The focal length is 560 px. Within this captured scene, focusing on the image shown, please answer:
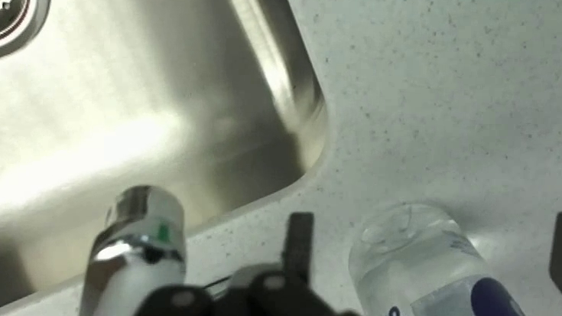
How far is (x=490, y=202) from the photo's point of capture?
1.115ft

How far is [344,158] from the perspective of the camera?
313 mm

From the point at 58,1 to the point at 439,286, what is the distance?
12.76 inches

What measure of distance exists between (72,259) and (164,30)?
0.577 ft

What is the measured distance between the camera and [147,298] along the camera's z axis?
11.6cm

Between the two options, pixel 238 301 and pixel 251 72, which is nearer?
pixel 238 301

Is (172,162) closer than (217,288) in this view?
No

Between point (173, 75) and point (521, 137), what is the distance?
10.05 inches

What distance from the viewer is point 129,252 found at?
15.0 centimetres

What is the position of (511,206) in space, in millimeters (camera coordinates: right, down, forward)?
(145, 31, 343)

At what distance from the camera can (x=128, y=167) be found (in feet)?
1.509

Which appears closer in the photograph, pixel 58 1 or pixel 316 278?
pixel 316 278

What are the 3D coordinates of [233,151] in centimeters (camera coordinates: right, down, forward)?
(-3.7, -0.5, 44.7)

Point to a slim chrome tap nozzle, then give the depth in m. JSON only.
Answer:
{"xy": [131, 270], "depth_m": 0.153}

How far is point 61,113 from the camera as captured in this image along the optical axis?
44.3cm

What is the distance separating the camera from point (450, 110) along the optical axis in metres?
0.308

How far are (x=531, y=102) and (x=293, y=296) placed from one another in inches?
9.86

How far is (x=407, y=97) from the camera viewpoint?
30.1 centimetres
